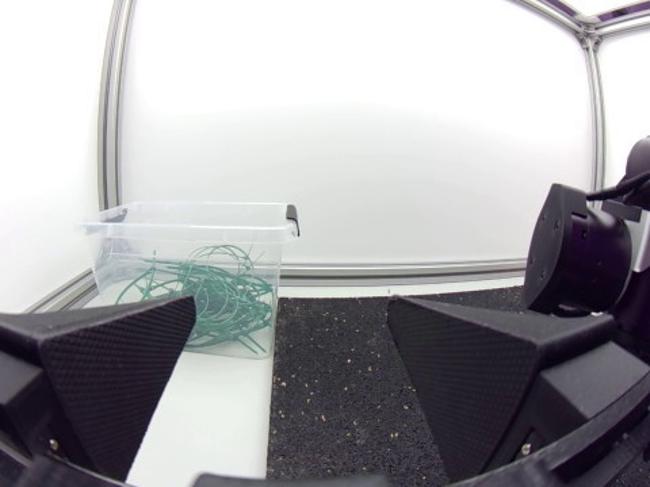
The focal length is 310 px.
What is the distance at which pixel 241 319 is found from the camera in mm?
346

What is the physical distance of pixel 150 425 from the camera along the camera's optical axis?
0.736 feet

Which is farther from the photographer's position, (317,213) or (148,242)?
(317,213)

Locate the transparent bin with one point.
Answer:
(141, 232)

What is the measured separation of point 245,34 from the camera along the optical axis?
0.50 meters

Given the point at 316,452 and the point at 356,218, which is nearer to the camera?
the point at 316,452

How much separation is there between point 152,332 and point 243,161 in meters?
0.55

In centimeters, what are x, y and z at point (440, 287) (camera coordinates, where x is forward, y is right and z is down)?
(62.7, 25.0, 9.7)

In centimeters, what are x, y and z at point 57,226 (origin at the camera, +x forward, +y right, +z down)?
(38.1, -45.6, -2.0)

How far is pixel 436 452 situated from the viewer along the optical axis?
0.22 meters

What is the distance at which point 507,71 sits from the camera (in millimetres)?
588

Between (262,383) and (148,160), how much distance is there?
501 mm

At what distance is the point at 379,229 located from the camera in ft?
2.13

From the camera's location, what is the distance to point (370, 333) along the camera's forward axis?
42.3cm

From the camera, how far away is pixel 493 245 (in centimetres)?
70.1

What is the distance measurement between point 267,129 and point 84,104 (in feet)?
1.25

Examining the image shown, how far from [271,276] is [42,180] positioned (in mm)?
411

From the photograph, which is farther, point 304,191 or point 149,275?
point 304,191
